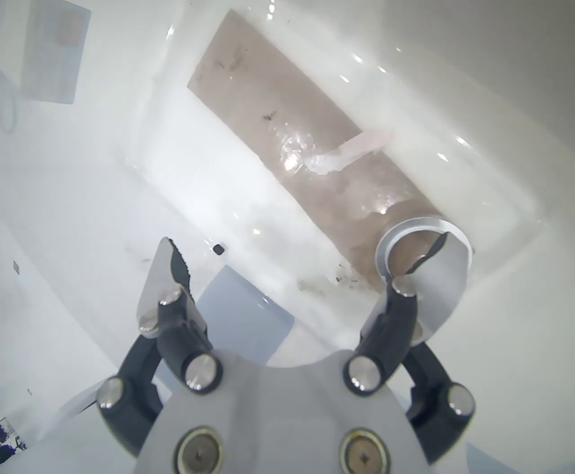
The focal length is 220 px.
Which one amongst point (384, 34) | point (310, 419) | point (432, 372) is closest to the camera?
point (310, 419)

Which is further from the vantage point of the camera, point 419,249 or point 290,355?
point 290,355

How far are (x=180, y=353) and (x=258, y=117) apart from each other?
0.452 ft

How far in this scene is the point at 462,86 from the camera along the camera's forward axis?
0.339ft

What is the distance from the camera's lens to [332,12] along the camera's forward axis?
113 mm

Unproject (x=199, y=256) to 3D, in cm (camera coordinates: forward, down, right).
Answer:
(19.1, 2.6, -7.8)

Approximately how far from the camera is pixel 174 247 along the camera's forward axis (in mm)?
108

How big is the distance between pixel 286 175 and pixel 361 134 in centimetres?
5.3

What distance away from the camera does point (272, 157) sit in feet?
0.482

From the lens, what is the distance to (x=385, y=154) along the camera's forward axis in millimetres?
124

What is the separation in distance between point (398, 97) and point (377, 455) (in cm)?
14.7

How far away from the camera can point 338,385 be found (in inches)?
2.16

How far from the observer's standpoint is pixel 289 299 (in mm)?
173

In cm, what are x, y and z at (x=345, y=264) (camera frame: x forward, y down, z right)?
(15.0, 2.5, 4.1)

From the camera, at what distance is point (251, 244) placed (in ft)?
0.561

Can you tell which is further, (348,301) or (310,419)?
(348,301)

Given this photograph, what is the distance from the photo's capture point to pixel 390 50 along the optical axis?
0.109 m

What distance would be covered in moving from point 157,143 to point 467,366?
290 millimetres

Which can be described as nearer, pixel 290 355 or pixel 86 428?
pixel 290 355

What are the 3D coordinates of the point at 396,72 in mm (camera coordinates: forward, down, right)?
(111, -84, 59)

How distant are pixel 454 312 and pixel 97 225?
1.116 feet

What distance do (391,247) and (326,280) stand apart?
5.1 centimetres

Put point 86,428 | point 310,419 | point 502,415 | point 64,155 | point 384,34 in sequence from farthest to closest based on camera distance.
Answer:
point 86,428 → point 64,155 → point 502,415 → point 384,34 → point 310,419
